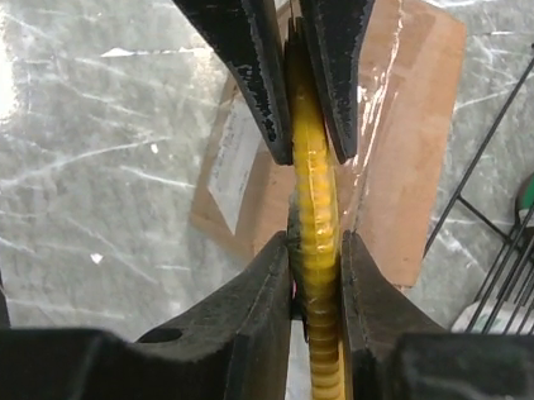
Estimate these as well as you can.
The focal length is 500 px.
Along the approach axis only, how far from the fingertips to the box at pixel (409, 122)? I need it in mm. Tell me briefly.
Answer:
128 mm ahead.
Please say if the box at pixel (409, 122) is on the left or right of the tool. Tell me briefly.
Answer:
Right for the box at pixel (409, 122).
